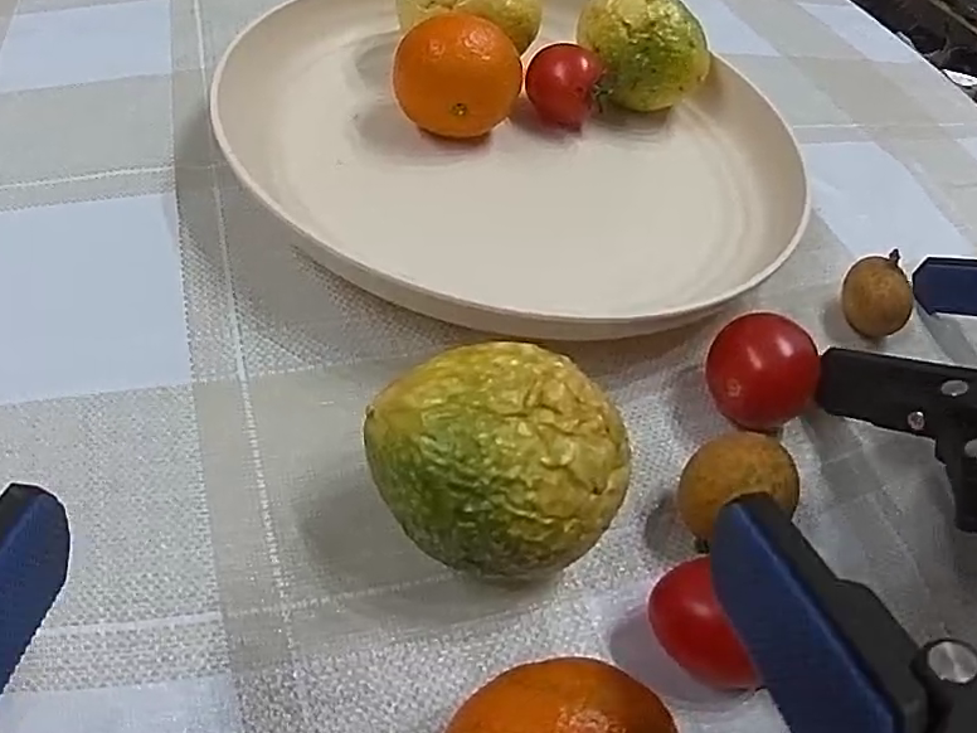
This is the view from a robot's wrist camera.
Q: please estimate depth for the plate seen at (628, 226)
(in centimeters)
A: 24 cm
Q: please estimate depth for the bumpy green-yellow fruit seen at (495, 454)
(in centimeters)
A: 13 cm
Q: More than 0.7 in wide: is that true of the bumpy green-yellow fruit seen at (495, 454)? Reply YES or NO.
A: YES
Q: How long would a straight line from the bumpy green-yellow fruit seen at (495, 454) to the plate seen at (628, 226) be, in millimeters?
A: 131 mm
